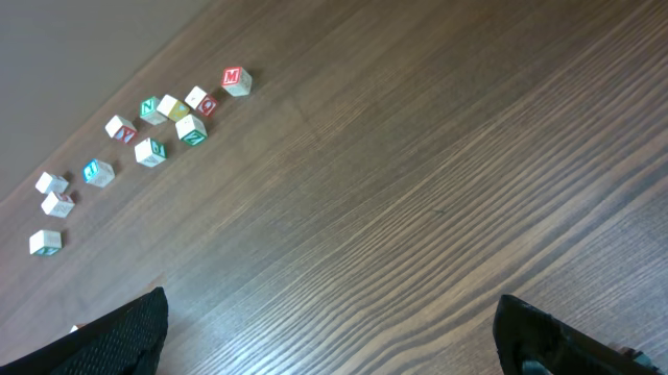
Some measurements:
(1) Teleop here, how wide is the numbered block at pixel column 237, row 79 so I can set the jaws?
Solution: 4.4 cm
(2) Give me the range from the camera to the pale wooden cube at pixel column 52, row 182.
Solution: 57.8 cm
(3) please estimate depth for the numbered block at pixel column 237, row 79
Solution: 49.5 cm
